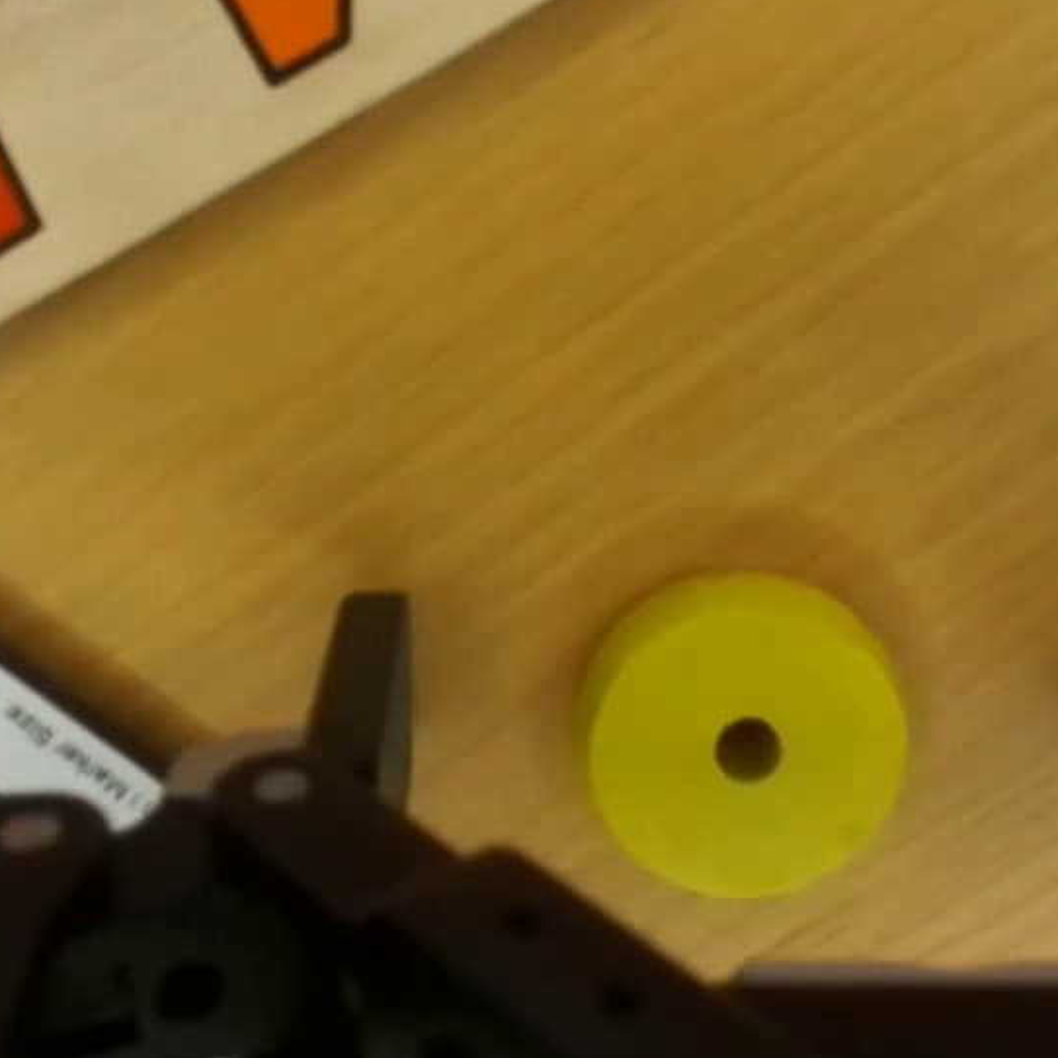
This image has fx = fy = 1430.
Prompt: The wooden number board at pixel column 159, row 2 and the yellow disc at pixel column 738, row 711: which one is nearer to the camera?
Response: wooden number board

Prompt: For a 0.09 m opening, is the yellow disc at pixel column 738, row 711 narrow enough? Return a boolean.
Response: True

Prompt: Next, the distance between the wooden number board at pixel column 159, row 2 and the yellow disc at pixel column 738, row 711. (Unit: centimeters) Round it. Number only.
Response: 9

